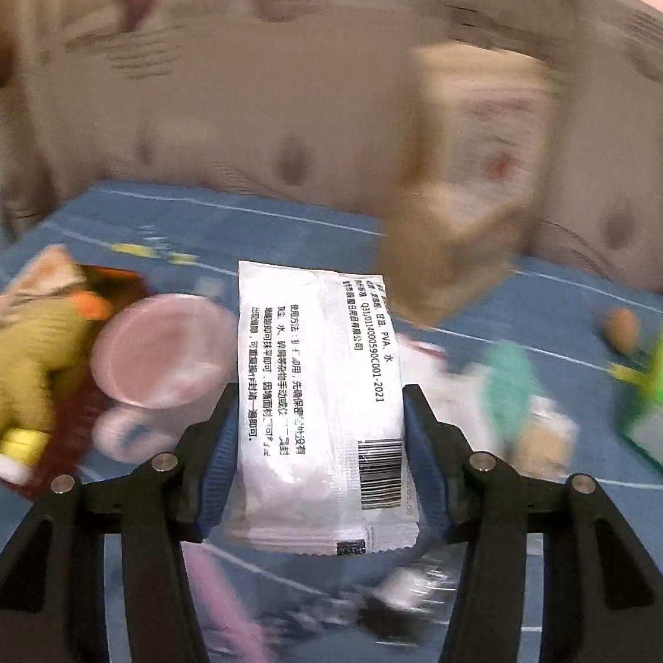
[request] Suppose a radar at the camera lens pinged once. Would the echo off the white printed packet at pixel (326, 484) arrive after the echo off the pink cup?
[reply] no
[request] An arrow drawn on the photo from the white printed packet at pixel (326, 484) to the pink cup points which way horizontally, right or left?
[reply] left
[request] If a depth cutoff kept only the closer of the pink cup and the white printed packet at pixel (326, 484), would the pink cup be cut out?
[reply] yes
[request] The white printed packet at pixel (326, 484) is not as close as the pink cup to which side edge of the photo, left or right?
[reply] left
